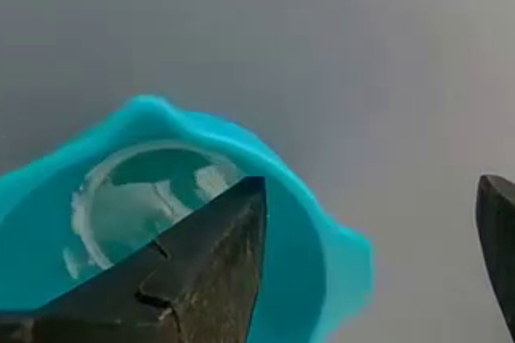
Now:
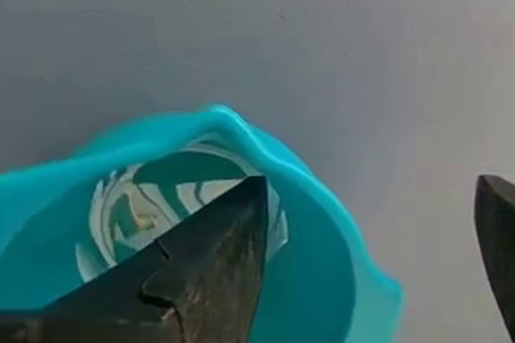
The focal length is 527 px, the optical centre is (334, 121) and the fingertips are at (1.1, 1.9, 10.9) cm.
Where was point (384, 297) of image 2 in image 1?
[353, 254]
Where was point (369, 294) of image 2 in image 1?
[339, 255]
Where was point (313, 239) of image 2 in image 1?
[280, 217]
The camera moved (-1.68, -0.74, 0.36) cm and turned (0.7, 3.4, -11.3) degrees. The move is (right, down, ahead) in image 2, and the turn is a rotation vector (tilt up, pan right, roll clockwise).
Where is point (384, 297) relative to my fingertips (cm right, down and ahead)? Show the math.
Match in image 1: (353, 254)
Lens distortion: small
With the camera's turn undone = (353, 254) rotated by (-0.7, -3.4, 11.3) degrees = (295, 259)
Parallax in x = 295 - 384 = -89 px
Pixels from centre = 295 - 334 = -39 px
Depth = (focal length * move right - pixels from centre * move ahead) / parallax = (527 * (-1.68) - (-39) * 0.36) / (-89) = (-885.36 - (-14.04)) / (-89) = -871.32 / (-89) = 9.8 cm
Right of the camera = (x - centre x) * depth / focal length = (384 - 334) * 9.8 / 527 = 0.9 cm
Down from the camera = (y - centre y) * depth / focal length = (297 - 121) * 9.8 / 527 = 3.3 cm
From the fingertips = (right, down, depth) - fingertips = (0.9, 3.3, 9.8) - (1.1, 1.9, 10.9) = (-0.2, 1.4, -1.1) cm
If I closed now, would that point be between the fingertips? yes
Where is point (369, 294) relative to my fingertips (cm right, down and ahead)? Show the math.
Match in image 1: (339, 255)
Lens distortion: small
With the camera's turn undone = (339, 255) rotated by (-0.7, -3.4, 11.3) degrees = (281, 257)
Parallax in x = 281 - 369 = -88 px
Pixels from centre = 281 - 334 = -53 px
Depth = (focal length * move right - pixels from centre * move ahead) / parallax = (527 * (-1.68) - (-53) * 0.36) / (-88) = (-885.36 - (-19.08)) / (-88) = -866.28 / (-88) = 9.8 cm
Right of the camera = (x - centre x) * depth / focal length = (369 - 334) * 9.8 / 527 = 0.7 cm
Down from the camera = (y - centre y) * depth / focal length = (294 - 121) * 9.8 / 527 = 3.2 cm
From the fingertips = (right, down, depth) - fingertips = (0.7, 3.2, 9.8) - (1.1, 1.9, 10.9) = (-0.4, 1.3, -1.1) cm
If I closed now, would that point be between the fingertips? yes
